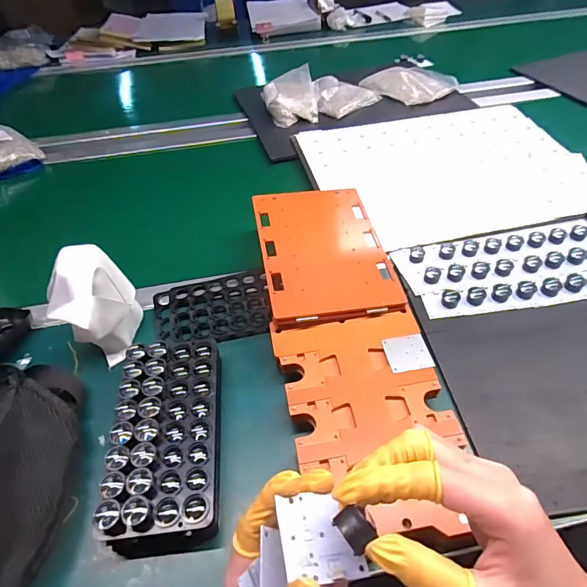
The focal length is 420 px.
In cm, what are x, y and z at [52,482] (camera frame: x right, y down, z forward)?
(-21.8, 17.1, 37.7)

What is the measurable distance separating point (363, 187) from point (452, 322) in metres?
0.31

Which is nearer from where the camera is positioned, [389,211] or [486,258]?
[486,258]

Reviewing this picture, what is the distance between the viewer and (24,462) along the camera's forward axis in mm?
386

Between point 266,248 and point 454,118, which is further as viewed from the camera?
point 454,118

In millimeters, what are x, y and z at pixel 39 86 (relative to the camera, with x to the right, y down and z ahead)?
(-691, -565, 1134)

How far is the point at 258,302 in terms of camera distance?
0.55 m

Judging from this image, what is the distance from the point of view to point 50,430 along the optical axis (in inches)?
16.33

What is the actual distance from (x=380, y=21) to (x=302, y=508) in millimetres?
1527

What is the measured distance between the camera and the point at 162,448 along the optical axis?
1.294 ft

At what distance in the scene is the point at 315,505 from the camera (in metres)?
0.23

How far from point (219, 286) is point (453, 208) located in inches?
16.46

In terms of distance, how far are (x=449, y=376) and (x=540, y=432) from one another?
101 millimetres

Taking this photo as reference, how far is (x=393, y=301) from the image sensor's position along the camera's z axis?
49.4cm

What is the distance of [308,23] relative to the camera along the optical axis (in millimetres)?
1316

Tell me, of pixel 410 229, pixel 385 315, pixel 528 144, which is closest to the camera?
pixel 385 315

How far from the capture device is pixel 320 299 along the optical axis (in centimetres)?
49.3

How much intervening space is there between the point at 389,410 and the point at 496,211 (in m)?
0.45

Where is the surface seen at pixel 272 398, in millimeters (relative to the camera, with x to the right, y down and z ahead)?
(-24, 118, 470)

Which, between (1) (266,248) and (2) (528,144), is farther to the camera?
(2) (528,144)

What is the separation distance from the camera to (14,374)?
1.486ft

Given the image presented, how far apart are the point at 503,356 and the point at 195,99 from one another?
124.2 centimetres

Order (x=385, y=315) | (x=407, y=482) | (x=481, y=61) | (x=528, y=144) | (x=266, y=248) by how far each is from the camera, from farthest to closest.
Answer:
(x=481, y=61) → (x=528, y=144) → (x=266, y=248) → (x=385, y=315) → (x=407, y=482)
